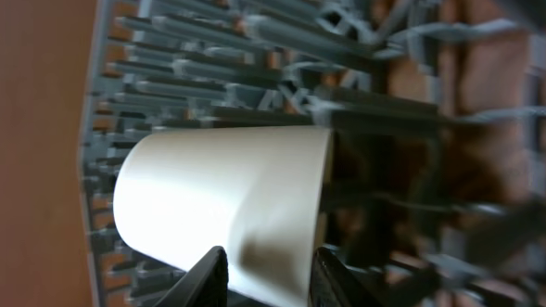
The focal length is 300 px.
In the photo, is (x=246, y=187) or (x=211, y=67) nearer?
(x=246, y=187)

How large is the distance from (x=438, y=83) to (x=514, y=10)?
0.122ft

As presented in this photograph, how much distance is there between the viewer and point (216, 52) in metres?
0.27

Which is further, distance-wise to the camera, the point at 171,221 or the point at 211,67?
the point at 211,67

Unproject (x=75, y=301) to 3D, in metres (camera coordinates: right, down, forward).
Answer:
(-0.629, 0.472, 0.938)

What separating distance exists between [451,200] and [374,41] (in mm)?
87

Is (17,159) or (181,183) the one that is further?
(17,159)

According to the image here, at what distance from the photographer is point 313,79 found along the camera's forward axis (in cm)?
19.2

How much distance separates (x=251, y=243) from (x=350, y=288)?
0.04 meters

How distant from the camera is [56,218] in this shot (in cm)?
61.7

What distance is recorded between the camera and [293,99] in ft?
0.70

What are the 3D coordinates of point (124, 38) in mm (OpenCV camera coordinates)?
(-182, -141, 363)

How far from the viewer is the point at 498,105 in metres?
0.13

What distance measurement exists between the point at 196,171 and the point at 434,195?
106mm

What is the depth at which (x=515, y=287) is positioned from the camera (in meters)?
0.12

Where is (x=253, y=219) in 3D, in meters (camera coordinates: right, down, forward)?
(-0.006, 0.021, 0.098)

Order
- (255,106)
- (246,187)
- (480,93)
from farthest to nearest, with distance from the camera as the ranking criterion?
(255,106) > (480,93) > (246,187)

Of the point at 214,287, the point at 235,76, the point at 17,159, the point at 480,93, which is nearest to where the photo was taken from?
the point at 214,287

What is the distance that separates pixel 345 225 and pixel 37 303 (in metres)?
1.05

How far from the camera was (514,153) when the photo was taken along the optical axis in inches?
4.82

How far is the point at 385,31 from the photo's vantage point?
0.501 ft

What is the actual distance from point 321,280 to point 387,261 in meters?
0.10

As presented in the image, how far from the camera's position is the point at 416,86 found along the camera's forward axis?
155 mm
